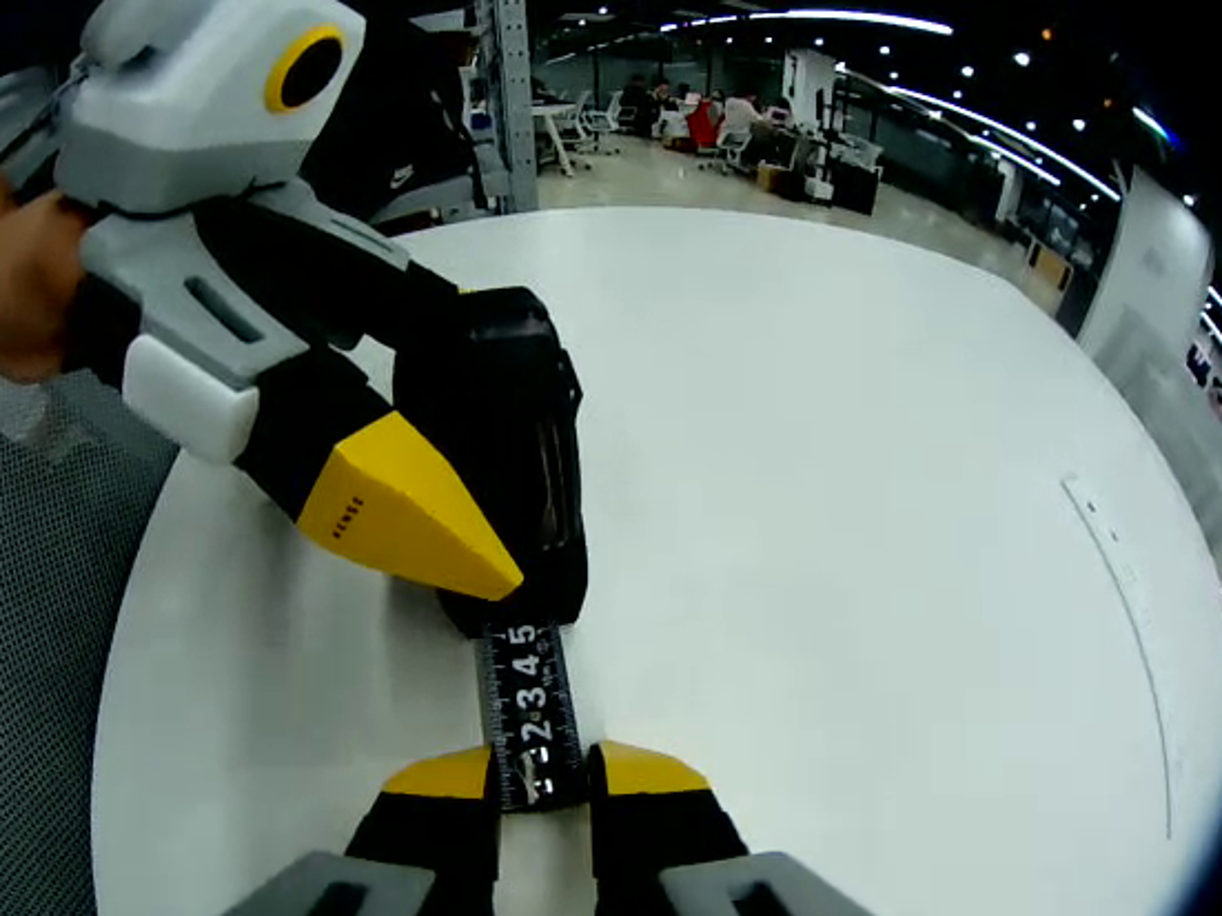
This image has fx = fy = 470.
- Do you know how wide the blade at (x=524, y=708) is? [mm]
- Approx. 23mm.
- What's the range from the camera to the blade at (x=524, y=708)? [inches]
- Approx. 4.7in.
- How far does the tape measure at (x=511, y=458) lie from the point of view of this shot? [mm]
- Approx. 109mm.
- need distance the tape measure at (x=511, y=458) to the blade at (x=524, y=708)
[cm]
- Approx. 6.6cm.
